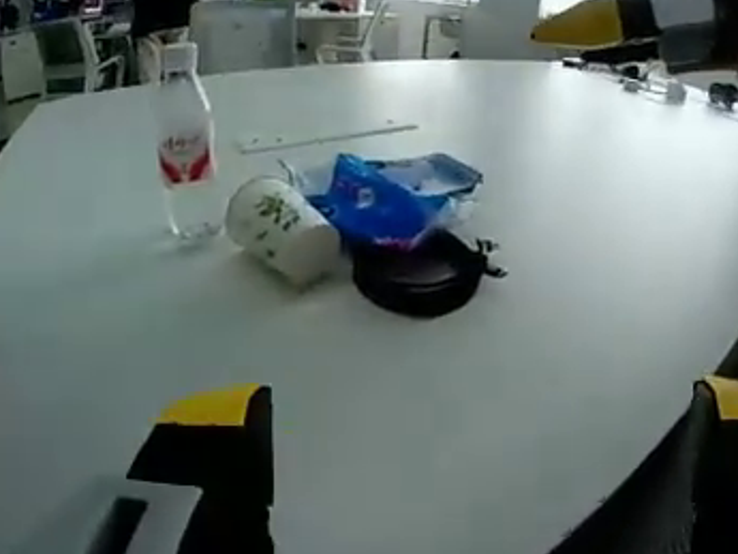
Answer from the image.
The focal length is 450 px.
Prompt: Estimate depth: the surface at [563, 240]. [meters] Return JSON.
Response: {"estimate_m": 0.425}

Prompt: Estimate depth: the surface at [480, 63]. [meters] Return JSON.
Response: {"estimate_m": 1.345}

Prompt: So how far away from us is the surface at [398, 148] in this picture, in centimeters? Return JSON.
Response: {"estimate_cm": 62.4}

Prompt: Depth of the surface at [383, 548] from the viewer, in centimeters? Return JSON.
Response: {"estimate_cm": 19.3}

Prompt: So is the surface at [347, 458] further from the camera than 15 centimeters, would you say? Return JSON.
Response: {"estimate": true}

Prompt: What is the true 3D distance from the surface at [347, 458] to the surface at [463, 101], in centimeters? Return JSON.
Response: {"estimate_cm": 81.9}

